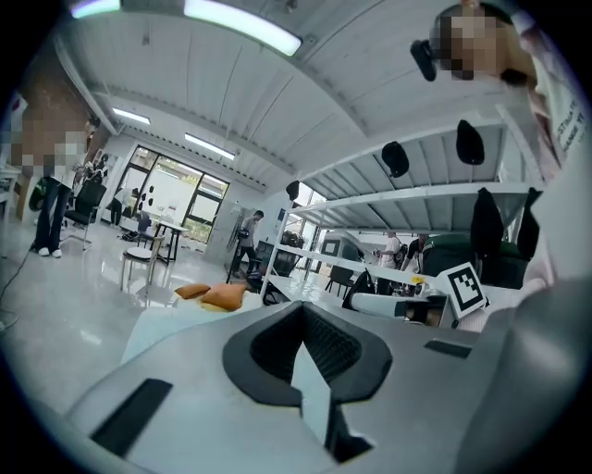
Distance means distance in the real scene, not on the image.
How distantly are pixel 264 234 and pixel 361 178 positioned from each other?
154.89 inches

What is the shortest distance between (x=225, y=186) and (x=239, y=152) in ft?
4.735

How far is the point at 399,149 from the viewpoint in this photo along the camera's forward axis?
635 millimetres

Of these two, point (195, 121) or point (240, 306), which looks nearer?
point (240, 306)

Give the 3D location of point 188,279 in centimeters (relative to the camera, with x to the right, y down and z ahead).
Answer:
(-188.5, 75.2, 198.2)

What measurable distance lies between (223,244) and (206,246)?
46.7 cm

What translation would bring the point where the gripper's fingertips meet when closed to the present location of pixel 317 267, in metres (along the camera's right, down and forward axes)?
(0.901, 1.422, 6.251)

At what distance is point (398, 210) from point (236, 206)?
13.046 feet

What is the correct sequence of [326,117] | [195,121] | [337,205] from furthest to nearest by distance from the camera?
1. [195,121]
2. [326,117]
3. [337,205]

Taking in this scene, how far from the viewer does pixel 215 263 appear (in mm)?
3566

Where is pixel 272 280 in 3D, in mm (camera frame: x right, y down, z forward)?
(-269, 477, 1407)

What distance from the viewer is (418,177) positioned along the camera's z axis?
3.038 ft

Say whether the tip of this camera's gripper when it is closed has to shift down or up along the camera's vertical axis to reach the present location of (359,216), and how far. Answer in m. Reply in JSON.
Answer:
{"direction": "up", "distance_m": 0.220}

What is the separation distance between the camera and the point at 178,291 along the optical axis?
1.062 m

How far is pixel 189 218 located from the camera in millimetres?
3552

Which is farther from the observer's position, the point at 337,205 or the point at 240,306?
the point at 240,306

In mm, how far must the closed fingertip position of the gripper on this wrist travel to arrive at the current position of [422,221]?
1171

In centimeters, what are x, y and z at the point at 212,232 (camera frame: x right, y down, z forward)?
(-239.3, -7.1, 354.4)

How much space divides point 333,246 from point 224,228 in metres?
3.502

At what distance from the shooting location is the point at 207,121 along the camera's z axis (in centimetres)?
204.7

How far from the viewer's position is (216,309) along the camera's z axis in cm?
107.5

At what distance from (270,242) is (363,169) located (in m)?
4.148

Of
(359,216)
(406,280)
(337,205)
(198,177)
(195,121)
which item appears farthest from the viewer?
(198,177)

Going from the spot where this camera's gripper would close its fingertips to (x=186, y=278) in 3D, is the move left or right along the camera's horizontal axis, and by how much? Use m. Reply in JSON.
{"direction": "left", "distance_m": 1.943}

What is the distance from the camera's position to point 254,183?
447.9 centimetres

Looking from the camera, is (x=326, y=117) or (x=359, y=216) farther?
(x=326, y=117)

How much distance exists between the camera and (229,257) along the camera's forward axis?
3757 millimetres
